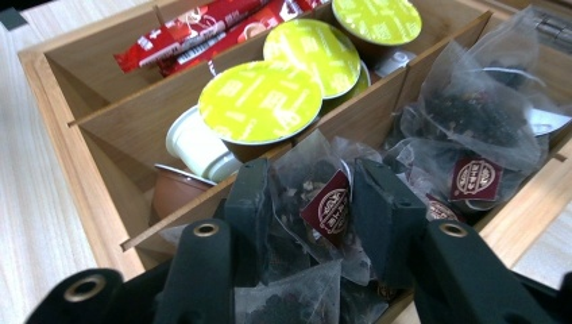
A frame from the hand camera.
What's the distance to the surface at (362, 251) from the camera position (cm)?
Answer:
around 9.4 cm
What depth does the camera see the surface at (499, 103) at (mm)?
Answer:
around 128 mm
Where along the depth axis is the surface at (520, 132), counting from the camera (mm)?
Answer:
around 121 mm
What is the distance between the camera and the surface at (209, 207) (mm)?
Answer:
around 104 mm
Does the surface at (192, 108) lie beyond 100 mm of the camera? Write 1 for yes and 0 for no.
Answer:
1
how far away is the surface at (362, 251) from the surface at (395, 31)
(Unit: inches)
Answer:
around 5.0 in
